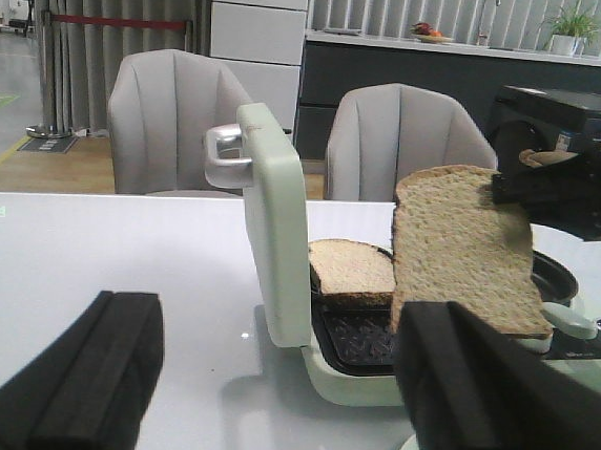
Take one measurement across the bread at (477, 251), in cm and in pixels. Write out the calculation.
Real size ≈ 10.0 cm
Edge pixels: (394, 250), (531, 252)
Apparent size = √((531 − 394)² + (252 − 250)²) = 137 px
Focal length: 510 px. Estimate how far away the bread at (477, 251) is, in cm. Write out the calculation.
Distance from the camera = focal length × real size ÷ apparent size = 510 × 10.0 ÷ 137 = 37.2 cm
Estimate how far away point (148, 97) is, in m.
1.650
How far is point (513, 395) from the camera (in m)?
0.081
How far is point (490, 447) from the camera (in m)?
0.077
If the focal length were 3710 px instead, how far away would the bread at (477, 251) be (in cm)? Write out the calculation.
Distance from the camera = focal length × real size ÷ apparent size = 3710 × 10.0 ÷ 137 = 270.8 cm
